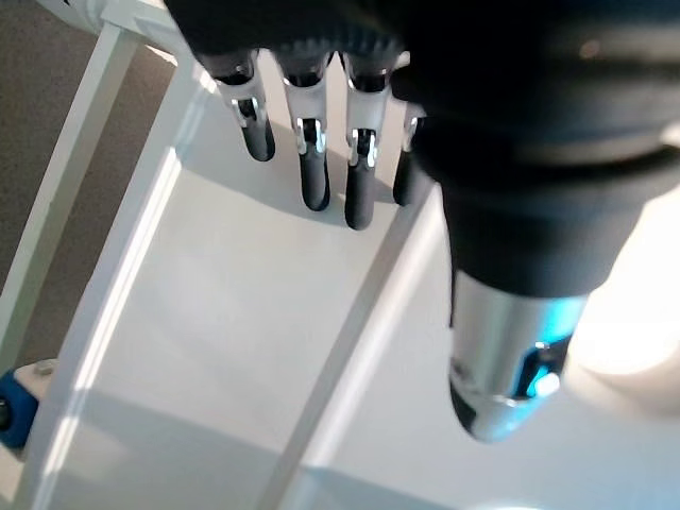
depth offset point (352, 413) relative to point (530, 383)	8 cm
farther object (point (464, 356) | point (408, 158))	point (408, 158)
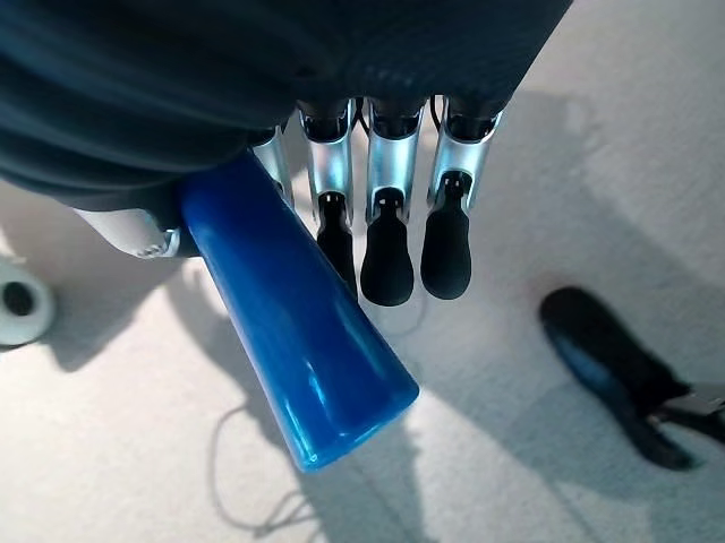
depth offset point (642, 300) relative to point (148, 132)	42 cm
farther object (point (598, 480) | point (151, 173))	point (598, 480)
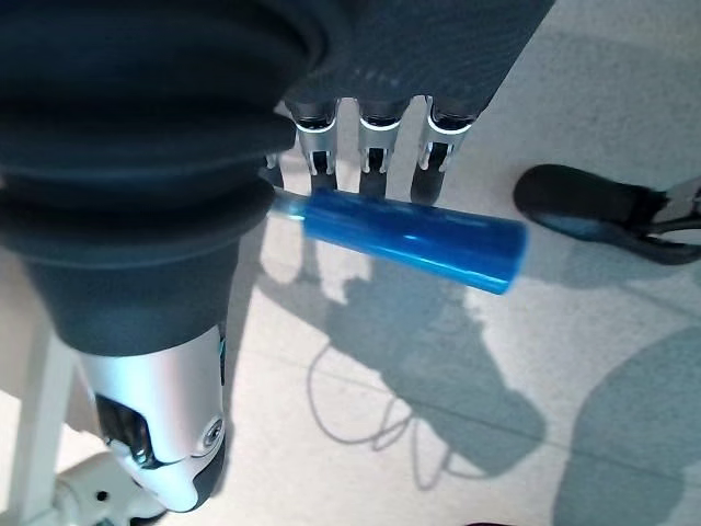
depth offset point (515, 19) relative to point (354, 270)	-45 cm
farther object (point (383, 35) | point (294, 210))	point (294, 210)
